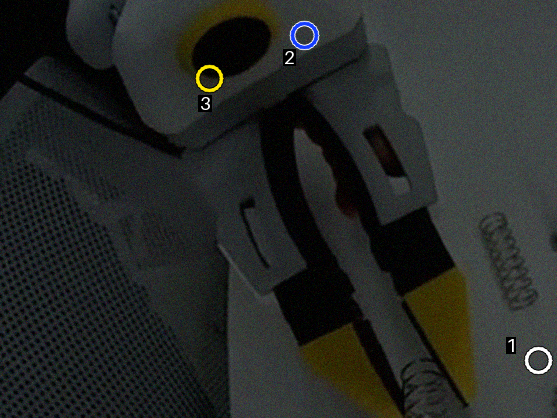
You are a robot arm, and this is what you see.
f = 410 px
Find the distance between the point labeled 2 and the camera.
11.1 cm

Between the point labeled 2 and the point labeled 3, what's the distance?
2.9 cm

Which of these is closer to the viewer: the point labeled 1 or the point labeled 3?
the point labeled 3

